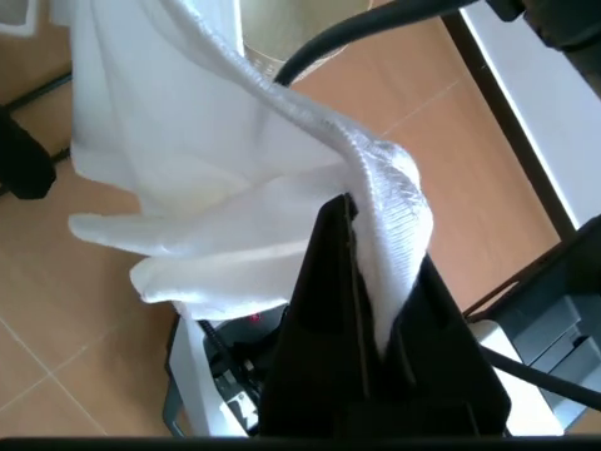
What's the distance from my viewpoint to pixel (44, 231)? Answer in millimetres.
1096 mm
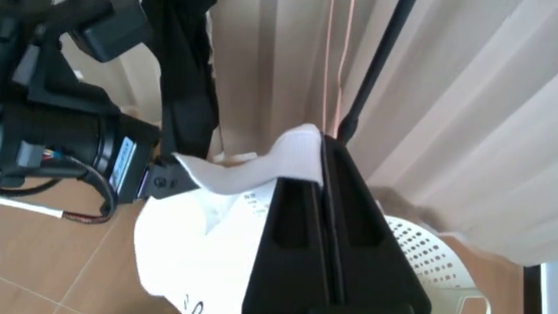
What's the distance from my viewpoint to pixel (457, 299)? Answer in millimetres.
982 mm
